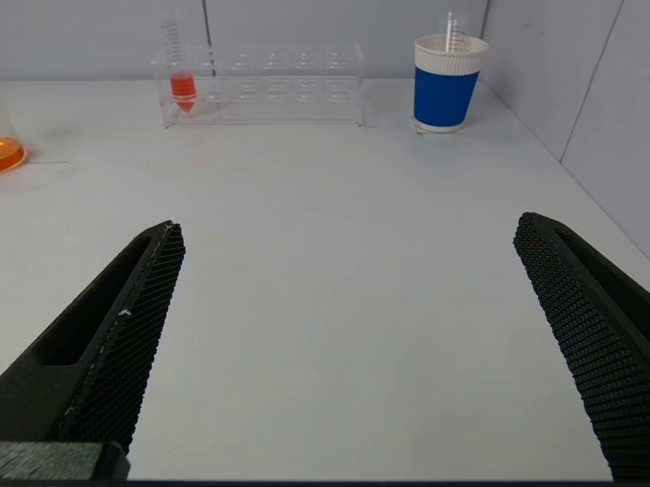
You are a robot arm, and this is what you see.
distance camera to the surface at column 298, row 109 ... 53.3 cm
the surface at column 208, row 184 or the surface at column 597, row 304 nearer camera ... the surface at column 597, row 304
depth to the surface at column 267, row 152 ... 46.6 cm
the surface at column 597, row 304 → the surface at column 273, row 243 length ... 27.2 cm
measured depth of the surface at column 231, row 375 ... 24.7 cm
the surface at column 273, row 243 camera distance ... 34.3 cm
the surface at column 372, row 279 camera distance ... 31.2 cm
